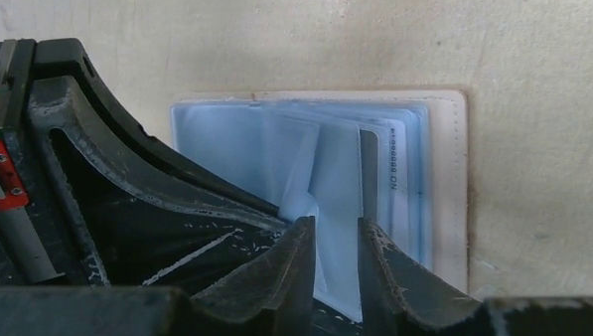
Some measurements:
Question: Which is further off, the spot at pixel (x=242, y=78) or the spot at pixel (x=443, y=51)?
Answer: The spot at pixel (x=242, y=78).

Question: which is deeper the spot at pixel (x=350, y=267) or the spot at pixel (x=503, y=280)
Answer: The spot at pixel (x=350, y=267).

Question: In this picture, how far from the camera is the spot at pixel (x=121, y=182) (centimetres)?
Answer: Roughly 13.1 cm.

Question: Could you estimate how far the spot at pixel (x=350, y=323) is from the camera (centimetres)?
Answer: Roughly 21.2 cm.

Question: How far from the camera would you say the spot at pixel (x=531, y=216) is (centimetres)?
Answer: Roughly 14.8 cm.

